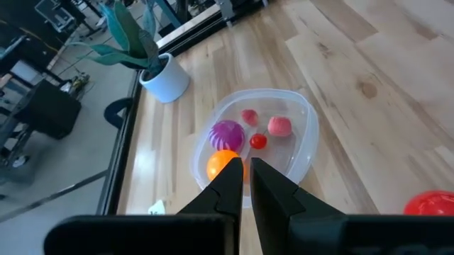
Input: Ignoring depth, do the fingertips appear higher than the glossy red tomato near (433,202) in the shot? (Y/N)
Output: Y
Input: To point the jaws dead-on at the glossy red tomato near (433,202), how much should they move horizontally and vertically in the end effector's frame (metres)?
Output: right by 0.157 m and down by 0.065 m
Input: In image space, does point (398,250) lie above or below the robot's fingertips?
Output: below
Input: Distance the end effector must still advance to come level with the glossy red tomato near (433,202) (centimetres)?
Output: 5.9 cm
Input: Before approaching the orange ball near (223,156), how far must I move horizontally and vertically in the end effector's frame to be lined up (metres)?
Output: left by 0.019 m and down by 0.085 m
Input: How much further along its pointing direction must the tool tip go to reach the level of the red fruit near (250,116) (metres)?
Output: 0.246 m
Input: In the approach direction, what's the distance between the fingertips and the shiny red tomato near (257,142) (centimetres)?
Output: 20.4 cm
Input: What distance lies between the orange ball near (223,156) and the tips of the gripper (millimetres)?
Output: 204 mm
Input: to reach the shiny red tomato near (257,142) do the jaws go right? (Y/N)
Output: Y
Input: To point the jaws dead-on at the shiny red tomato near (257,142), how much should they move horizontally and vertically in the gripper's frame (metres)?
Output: right by 0.030 m and down by 0.072 m
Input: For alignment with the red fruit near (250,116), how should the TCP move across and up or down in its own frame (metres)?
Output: right by 0.022 m and down by 0.047 m
